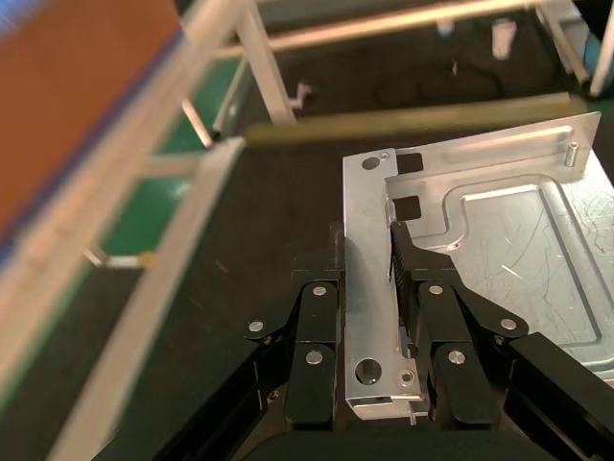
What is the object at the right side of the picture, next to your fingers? A bent sheet-metal panel
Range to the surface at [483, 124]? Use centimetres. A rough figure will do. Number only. 49
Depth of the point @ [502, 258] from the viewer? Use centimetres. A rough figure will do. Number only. 18
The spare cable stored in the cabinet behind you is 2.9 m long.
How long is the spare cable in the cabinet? 2.9 m
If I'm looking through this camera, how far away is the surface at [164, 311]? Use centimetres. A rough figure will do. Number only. 45
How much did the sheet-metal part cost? I can't tell its cost from the photo.
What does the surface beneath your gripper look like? It is a dark, nearly black surface.
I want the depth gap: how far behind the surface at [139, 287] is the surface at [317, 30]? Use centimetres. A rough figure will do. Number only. 48
